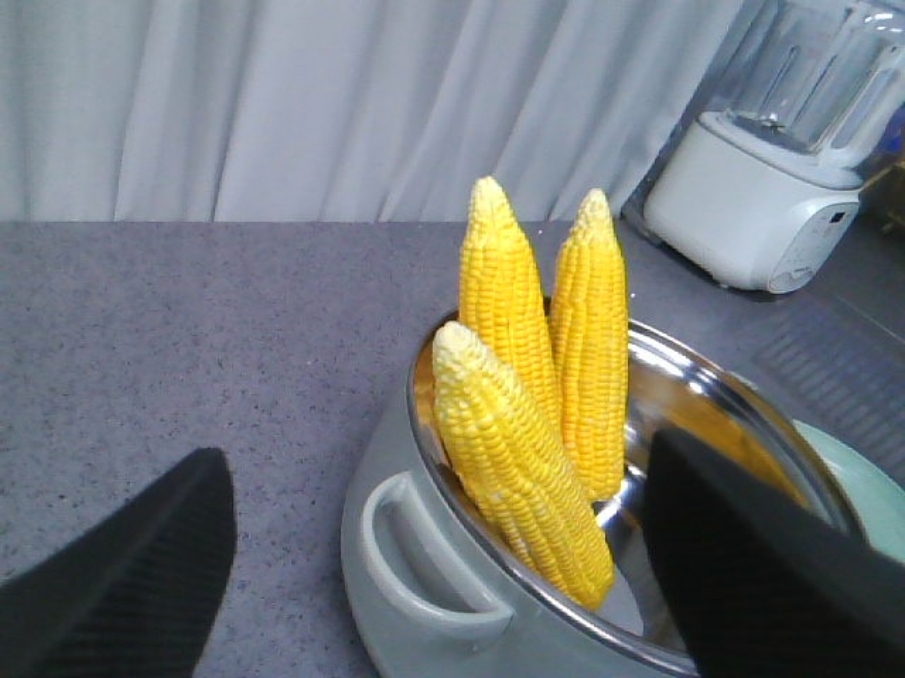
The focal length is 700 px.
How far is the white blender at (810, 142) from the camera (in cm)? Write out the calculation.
True span ~ 21.9 cm
Edge pixels: (717, 86), (864, 175)
Apparent span = sqrt((864 - 717)**2 + (175 - 86)**2) = 172 px
Distance from the camera = focal length * true span / apparent span = 700 * 21.9 / 172 = 89.1 cm
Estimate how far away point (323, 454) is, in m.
0.463
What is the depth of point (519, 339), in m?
0.359
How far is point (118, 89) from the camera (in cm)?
54.0
